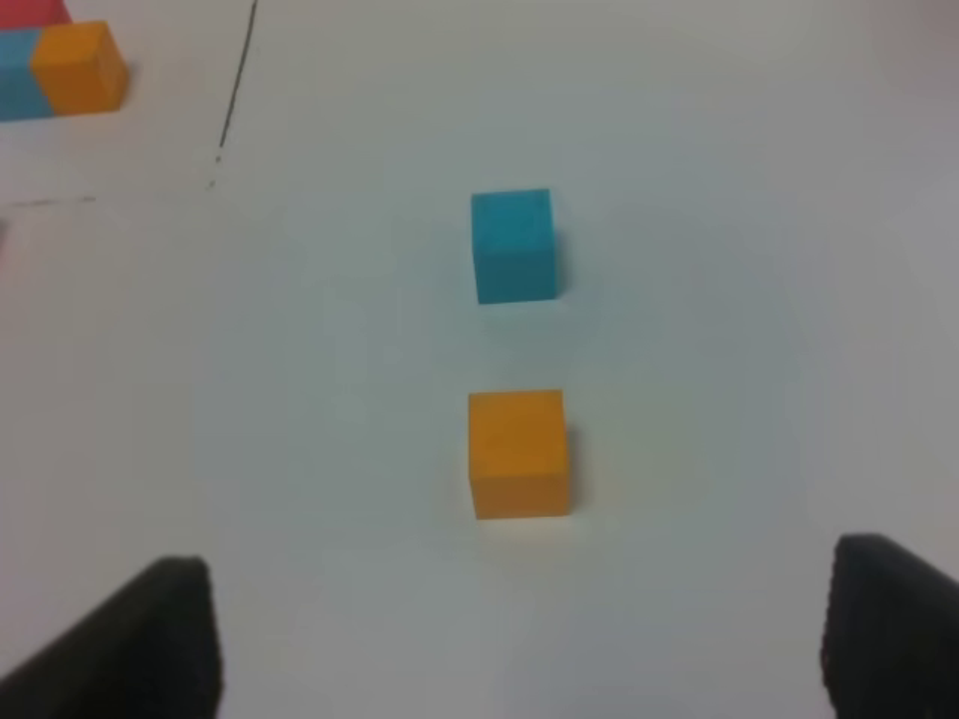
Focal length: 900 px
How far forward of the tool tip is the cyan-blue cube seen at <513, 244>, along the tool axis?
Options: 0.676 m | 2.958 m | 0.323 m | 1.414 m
0.323 m
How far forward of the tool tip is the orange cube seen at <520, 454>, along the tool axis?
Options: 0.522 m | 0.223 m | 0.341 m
0.223 m
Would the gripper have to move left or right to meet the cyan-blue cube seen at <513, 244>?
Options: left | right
right
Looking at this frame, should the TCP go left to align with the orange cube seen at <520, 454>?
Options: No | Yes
No
